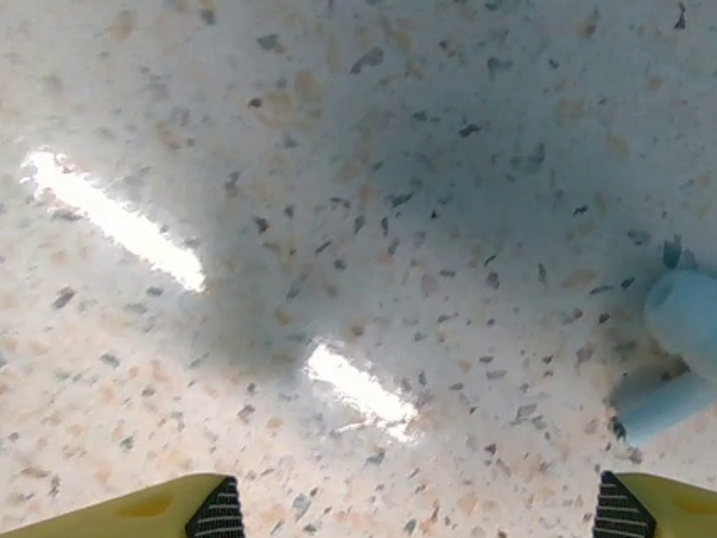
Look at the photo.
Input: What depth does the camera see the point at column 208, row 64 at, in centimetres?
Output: approximately 9.3 centimetres
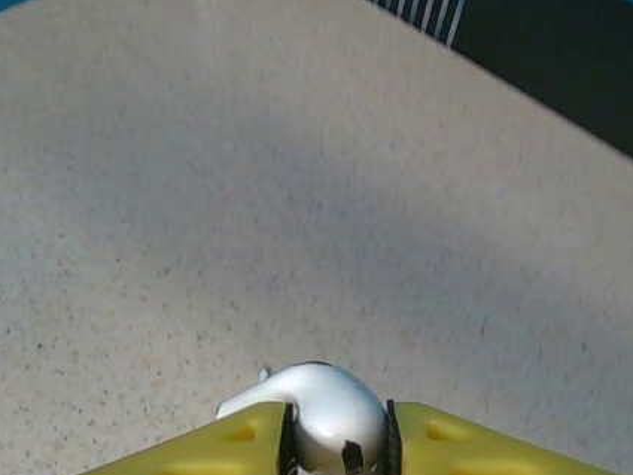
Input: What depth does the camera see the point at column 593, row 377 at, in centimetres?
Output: approximately 43.8 centimetres
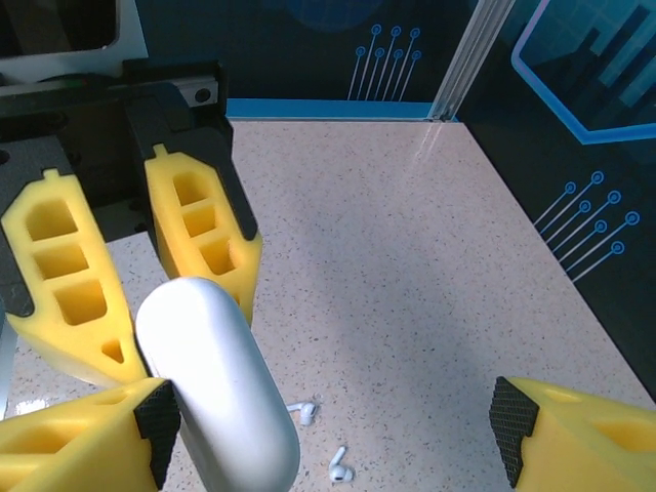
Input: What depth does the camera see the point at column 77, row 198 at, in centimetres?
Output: approximately 10.8 centimetres
